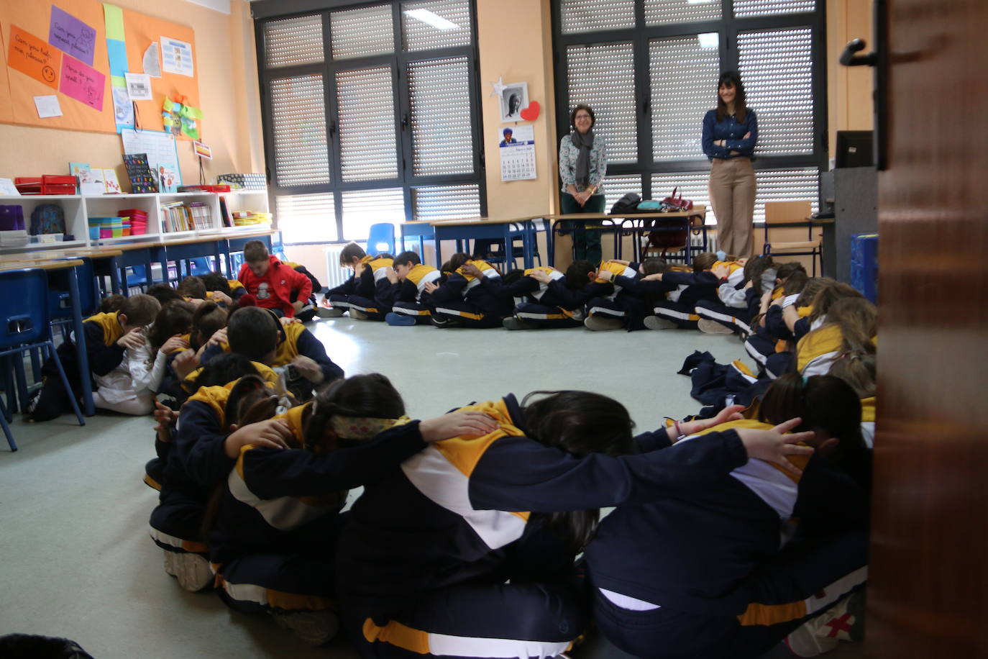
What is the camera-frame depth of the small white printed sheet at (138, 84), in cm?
727.3
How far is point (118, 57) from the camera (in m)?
7.051
